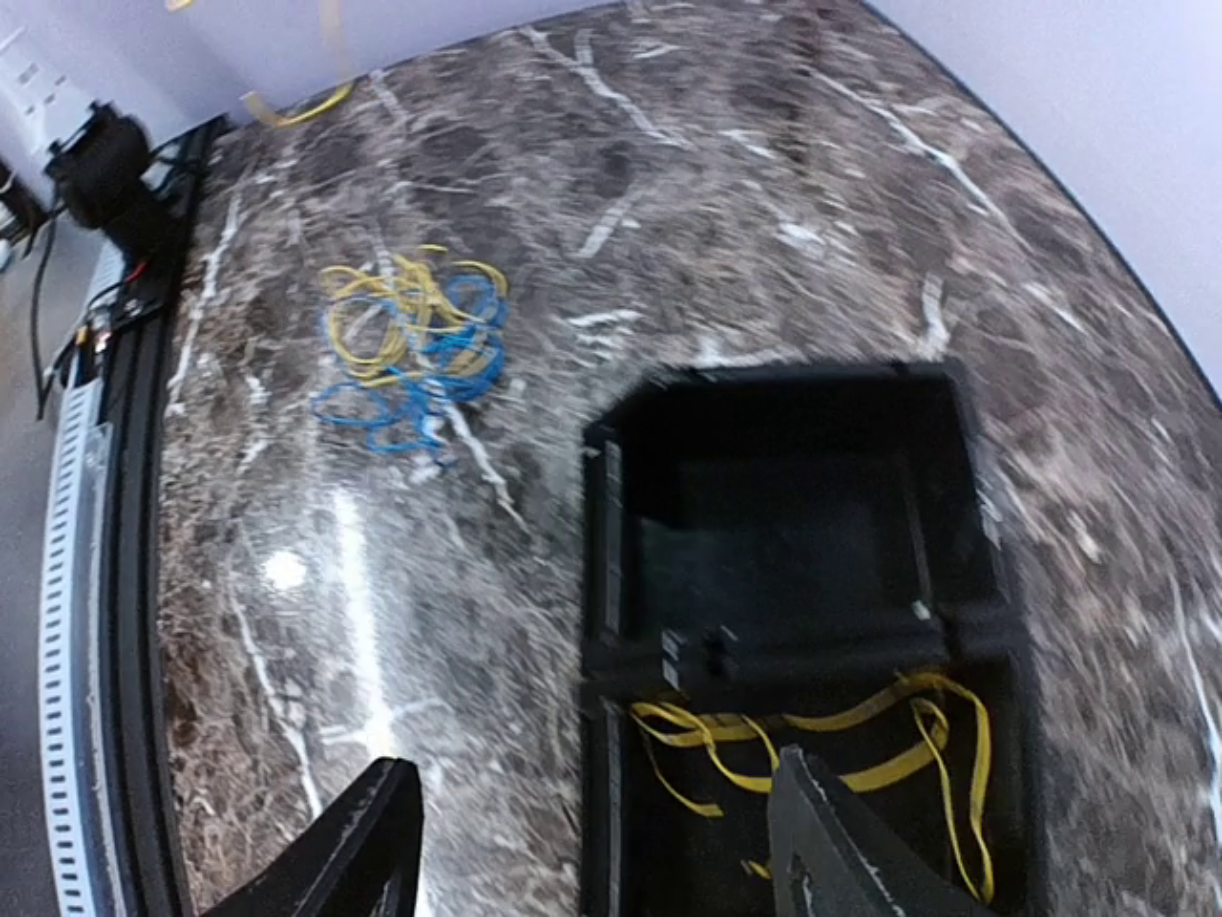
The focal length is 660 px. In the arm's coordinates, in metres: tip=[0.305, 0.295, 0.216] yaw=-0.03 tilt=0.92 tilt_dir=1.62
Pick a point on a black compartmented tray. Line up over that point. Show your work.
Black compartmented tray: at (791, 545)
Going straight down, the gripper lands at: (636, 776)
Gap right in the picture ≈ 0.077 m
Gap up in the picture ≈ 0.107 m
Picture right, in the arm's axes = (cos(yaw), sin(yaw)) = (cos(-0.03), sin(-0.03)) = (1.000, -0.030)
Picture up, in the arm's axes = (-sin(yaw), cos(yaw)) = (0.030, 1.000)
Move = gap right × picture right + gap up × picture up = 0.077 × (1.000, -0.030) + 0.107 × (0.030, 1.000) = (0.080, 0.105) m
Target = tip + move = (0.305, 0.295) + (0.080, 0.105) = (0.385, 0.400) m
Length of the move = √(0.080² + 0.105²) = 0.132 m
Lined up before the move (within 0.02 m)? 0.132 ≥ 0.02, so no
